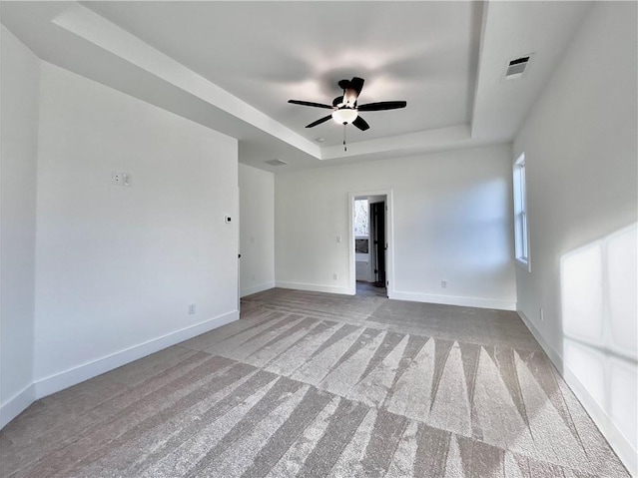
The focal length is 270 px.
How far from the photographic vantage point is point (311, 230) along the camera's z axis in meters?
5.91

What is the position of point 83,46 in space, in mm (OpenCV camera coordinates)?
(-1744, -1427, 1964)

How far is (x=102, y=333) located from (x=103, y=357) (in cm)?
22

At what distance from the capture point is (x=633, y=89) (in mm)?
1372

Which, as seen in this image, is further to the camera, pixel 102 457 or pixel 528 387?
pixel 528 387

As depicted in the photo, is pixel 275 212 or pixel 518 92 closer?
pixel 518 92

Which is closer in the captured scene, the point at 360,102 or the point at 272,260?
the point at 360,102

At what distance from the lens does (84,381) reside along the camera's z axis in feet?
7.54

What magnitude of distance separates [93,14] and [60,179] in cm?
127

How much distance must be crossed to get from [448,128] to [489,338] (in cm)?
305

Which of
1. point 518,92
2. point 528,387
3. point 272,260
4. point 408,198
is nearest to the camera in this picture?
point 528,387

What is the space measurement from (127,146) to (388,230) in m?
4.17

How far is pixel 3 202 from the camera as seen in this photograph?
1767mm

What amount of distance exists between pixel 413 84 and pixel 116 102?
9.90 ft

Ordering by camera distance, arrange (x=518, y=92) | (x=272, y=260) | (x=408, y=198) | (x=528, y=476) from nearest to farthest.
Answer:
1. (x=528, y=476)
2. (x=518, y=92)
3. (x=408, y=198)
4. (x=272, y=260)

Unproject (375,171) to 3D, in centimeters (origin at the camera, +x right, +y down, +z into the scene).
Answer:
(111, -133, 520)

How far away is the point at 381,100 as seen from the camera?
10.5ft

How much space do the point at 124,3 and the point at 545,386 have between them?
4252 mm

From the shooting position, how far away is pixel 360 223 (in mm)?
8862

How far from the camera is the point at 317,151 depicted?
4.97 meters

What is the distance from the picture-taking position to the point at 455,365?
2.50m

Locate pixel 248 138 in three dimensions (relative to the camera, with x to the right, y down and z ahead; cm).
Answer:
(-102, -146, 384)

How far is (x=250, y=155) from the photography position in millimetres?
4716
